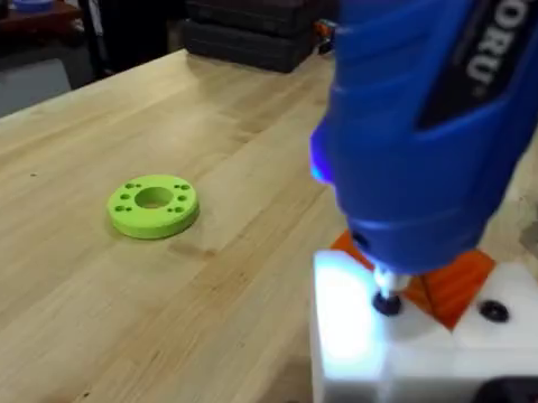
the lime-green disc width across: 0.084 metres
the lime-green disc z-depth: 0.441 metres
